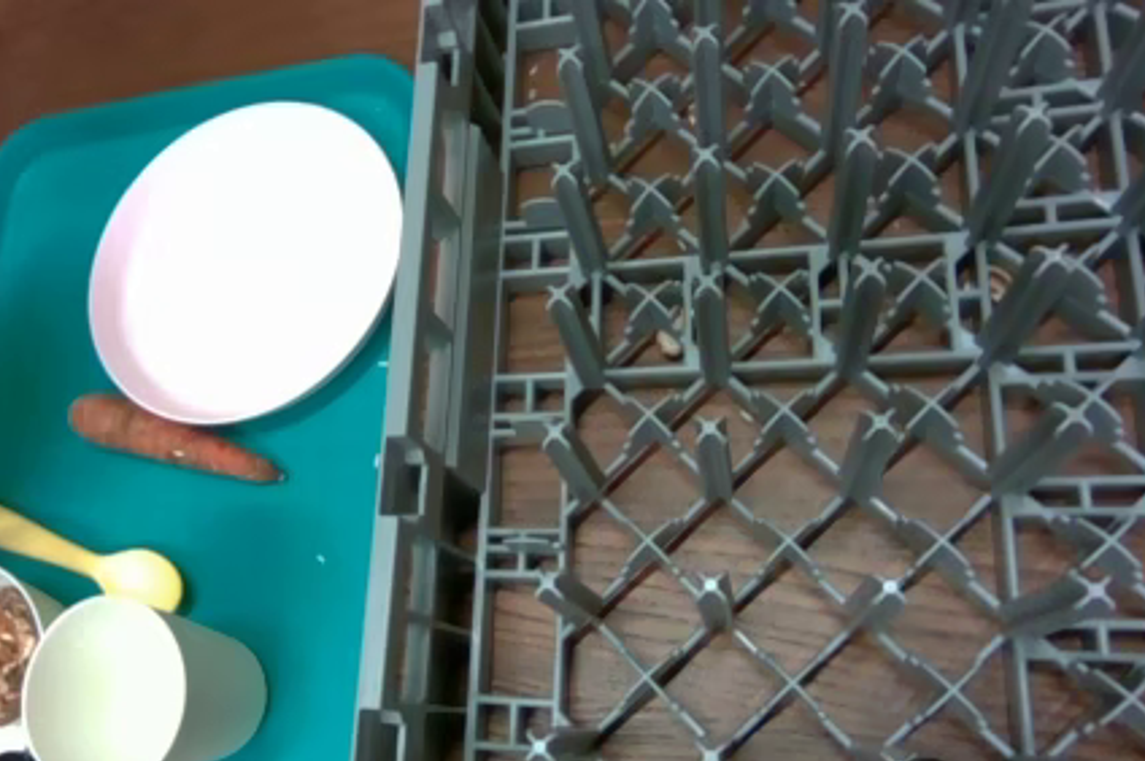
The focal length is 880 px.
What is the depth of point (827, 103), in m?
0.357
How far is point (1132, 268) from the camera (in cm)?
33.0
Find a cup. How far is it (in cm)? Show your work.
Position in the image: (144, 686)
Edges: (26, 721), (247, 648)
Span in the image = √((247 - 26)² + (721 - 648)²) = 233 px
Physical span ≈ 9.2 cm
Depth = focal length × physical span / span in the image = 880 × 9.2 / 233 = 34.7 cm
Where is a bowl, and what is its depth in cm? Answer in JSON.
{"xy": [247, 255], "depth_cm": 47.9}
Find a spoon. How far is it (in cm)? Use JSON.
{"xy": [133, 576], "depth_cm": 43.6}
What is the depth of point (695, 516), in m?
0.363
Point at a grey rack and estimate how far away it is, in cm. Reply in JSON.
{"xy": [860, 473], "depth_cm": 31.4}
